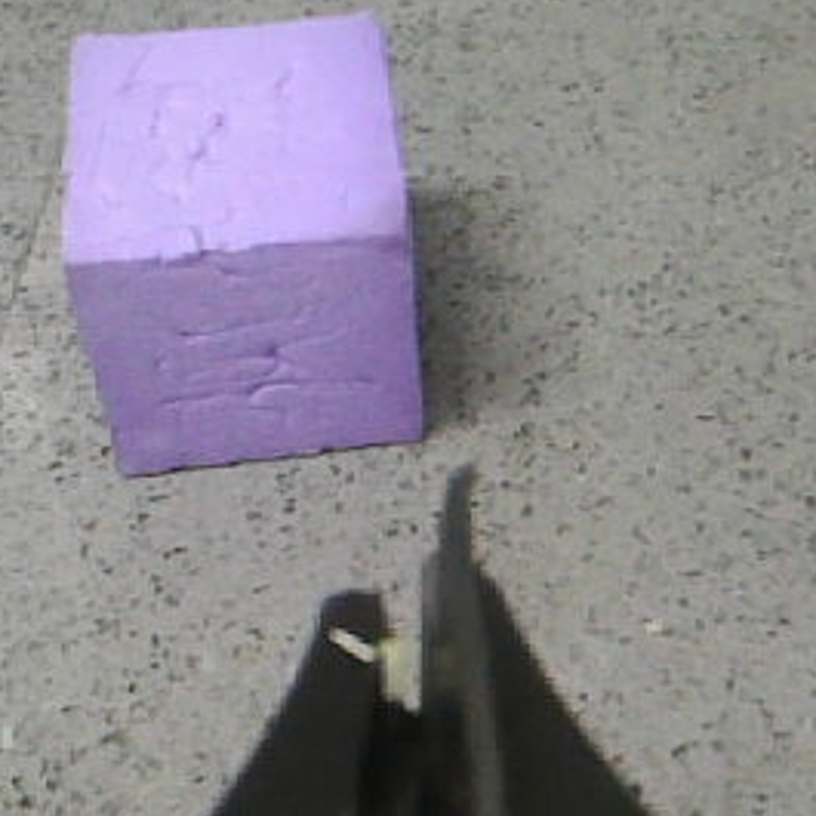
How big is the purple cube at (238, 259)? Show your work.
True size ~ 8.1 cm
Opposite edges: (220, 28), (254, 458)
Size in the image = sqrt((254 - 220)**2 + (458 - 28)**2) = 431 px
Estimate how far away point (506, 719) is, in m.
0.09
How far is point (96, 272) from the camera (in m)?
0.25
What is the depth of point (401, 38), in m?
0.38
